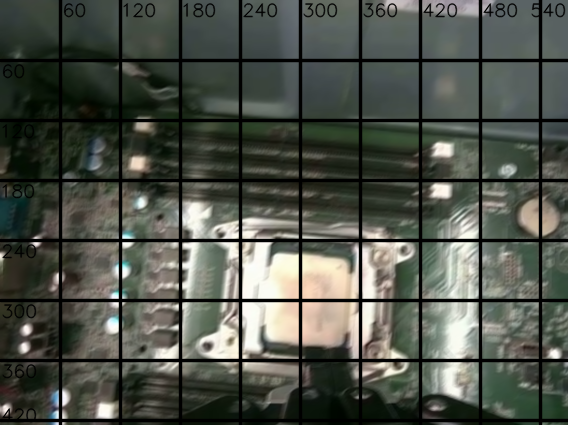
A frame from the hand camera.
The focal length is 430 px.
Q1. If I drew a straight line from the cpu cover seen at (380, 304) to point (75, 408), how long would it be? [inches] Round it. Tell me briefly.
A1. My estimate is 6 inches.

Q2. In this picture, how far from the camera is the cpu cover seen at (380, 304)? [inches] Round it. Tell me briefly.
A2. Looks like 8 inches.

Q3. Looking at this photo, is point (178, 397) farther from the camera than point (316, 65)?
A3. Yes

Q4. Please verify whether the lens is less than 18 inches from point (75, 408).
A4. Yes

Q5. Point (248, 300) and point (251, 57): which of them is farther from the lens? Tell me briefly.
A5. That would be point (248, 300).

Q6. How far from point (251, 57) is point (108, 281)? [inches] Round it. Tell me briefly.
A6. Straight line: 5 inches.

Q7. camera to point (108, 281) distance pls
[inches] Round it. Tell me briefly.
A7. Roughly 9 inches from the viewpoint.

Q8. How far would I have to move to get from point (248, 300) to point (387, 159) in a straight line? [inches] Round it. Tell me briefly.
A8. About 4 inches.

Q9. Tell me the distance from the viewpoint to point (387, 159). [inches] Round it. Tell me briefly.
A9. That's 9 inches.

